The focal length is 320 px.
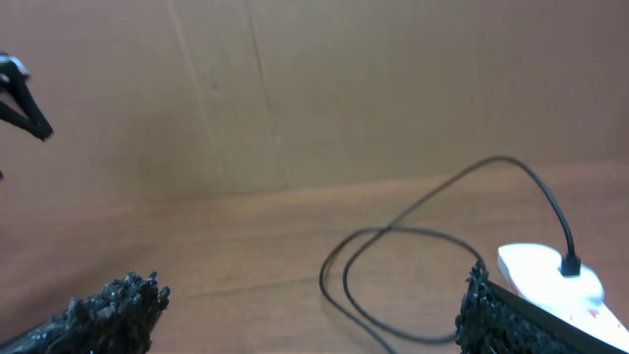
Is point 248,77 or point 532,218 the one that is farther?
point 248,77

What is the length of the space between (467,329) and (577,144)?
0.66 metres

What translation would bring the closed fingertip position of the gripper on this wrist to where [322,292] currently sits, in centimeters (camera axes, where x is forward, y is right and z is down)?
(31.7, 1.5, 11.6)

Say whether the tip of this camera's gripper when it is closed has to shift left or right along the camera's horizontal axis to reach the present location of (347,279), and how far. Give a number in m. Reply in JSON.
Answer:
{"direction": "right", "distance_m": 0.048}

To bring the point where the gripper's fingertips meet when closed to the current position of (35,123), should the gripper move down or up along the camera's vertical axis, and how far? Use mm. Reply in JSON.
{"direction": "up", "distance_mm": 90}

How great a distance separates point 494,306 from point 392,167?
22.65 inches

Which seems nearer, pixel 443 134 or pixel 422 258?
pixel 422 258

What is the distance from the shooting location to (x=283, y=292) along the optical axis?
16.70 inches

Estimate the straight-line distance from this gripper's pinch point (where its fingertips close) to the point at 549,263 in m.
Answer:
0.33

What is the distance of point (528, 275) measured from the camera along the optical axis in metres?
0.31

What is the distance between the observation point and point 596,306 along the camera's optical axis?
28.8 centimetres

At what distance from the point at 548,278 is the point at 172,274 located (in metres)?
0.49

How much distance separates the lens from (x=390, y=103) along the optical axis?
58.7cm

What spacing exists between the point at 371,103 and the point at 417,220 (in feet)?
0.75

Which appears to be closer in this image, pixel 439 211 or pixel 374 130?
pixel 439 211

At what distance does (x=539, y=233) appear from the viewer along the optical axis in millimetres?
434

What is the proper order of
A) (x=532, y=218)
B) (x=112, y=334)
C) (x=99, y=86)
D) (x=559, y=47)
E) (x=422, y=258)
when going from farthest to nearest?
(x=99, y=86)
(x=559, y=47)
(x=532, y=218)
(x=422, y=258)
(x=112, y=334)

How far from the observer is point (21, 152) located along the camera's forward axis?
75.0 cm

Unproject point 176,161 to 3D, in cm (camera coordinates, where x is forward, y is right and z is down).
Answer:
(70.3, -29.8, -3.1)

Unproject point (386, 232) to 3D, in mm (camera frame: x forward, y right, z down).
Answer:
(498, 117, 88)

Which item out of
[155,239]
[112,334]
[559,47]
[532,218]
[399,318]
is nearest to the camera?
[112,334]

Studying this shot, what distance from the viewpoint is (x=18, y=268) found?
0.60 m

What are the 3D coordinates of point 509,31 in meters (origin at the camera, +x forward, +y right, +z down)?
(0.513, 0.321, -0.234)

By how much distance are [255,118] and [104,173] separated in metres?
0.40

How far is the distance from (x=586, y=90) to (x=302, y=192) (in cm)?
53.2

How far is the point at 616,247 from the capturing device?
389 millimetres

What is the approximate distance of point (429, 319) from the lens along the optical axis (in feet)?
1.15
